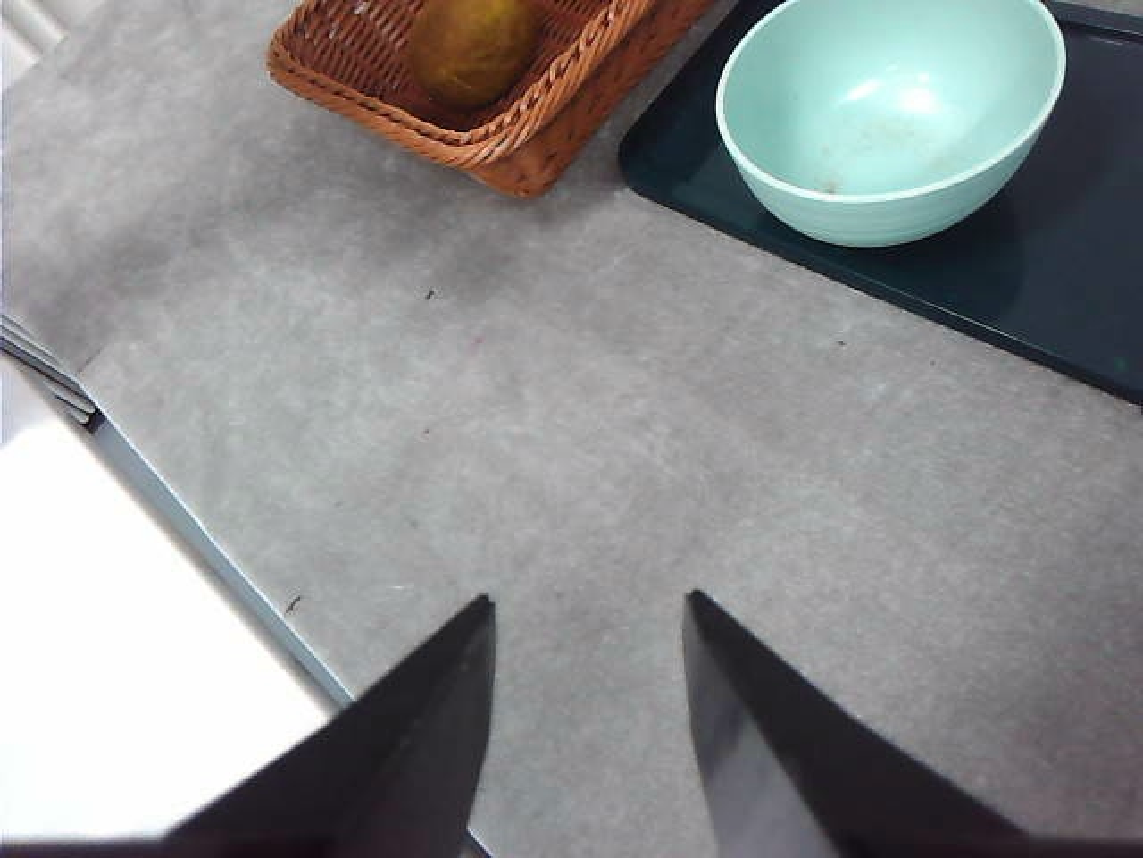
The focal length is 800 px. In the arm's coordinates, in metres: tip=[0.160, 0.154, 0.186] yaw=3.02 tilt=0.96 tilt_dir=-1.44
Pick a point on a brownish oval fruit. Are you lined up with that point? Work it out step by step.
Brownish oval fruit: at (475, 45)
Spot straight below the gripper: (762, 777)
Gap right in the picture ≈ -0.095 m
Gap up in the picture ≈ 0.330 m
Picture right, in the arm's axes = (cos(yaw), sin(yaw)) = (cos(3.02), sin(3.02)) = (-0.993, 0.121)
Picture up, in the arm's axes = (-sin(yaw), cos(yaw)) = (-0.121, -0.993)
Move = gap right × picture right + gap up × picture up = -0.095 × (-0.993, 0.121) + 0.330 × (-0.121, -0.993) = (0.054, -0.339) m
Goal = tip + move = (0.160, 0.154) + (0.054, -0.339) = (0.214, -0.185) m
Length of the move = √(0.054² + (-0.339)²) = 0.343 m
Lined up (within 0.02 m)? 0.343 ≥ 0.02, so no
